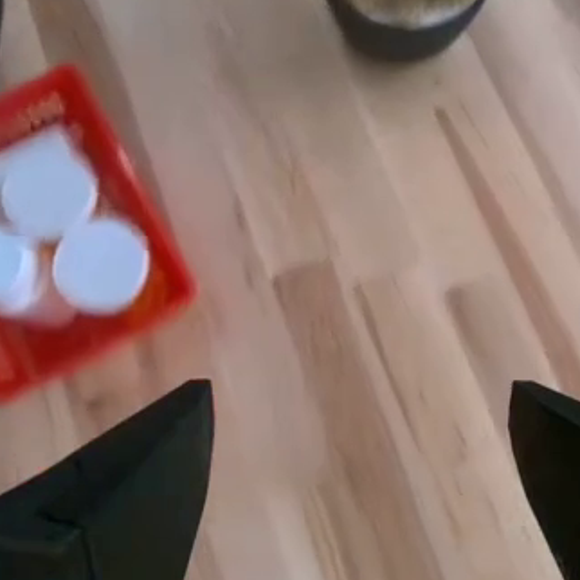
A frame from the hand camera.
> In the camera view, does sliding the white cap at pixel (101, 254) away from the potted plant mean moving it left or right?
Left.
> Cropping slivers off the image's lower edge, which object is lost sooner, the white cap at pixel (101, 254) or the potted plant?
The white cap.
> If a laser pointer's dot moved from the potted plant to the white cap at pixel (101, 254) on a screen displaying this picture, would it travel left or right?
Left.
